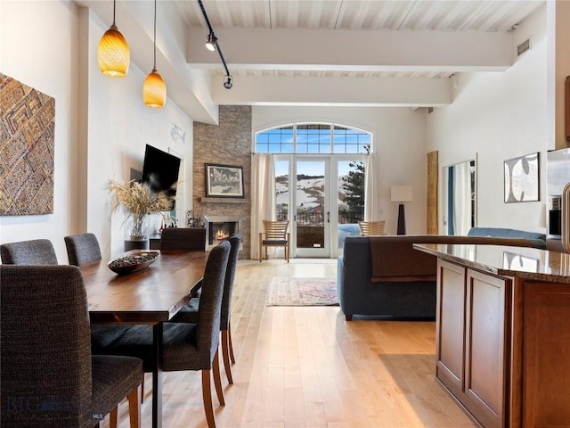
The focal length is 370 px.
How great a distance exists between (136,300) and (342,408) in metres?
1.33

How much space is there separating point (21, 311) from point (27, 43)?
243cm

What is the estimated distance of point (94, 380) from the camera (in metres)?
1.33

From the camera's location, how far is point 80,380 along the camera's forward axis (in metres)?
1.17

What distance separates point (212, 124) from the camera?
7879mm

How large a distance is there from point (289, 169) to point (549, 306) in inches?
278

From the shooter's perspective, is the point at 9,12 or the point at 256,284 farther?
the point at 256,284

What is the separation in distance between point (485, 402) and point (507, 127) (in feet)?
15.3

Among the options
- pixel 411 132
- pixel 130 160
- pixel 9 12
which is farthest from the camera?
pixel 411 132

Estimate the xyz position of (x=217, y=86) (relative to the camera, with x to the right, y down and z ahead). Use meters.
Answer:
(-1.24, -2.36, 6.83)

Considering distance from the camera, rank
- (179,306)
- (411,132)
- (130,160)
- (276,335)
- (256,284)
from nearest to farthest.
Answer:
(179,306)
(276,335)
(130,160)
(256,284)
(411,132)

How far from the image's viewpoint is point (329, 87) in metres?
6.76

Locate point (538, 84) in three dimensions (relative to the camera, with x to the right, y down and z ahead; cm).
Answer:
(314, -161, 459)

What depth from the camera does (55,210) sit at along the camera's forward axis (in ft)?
9.96

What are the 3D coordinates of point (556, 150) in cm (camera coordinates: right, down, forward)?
(241, -57, 329)

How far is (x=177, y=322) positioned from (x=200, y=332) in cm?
67

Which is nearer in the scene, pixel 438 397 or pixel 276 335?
pixel 438 397

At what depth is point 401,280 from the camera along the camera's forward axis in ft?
11.9

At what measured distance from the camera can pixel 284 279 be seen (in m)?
5.88

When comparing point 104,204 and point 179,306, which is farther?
point 104,204

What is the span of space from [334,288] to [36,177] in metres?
3.79

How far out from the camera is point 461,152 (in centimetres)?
671

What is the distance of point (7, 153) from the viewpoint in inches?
95.3
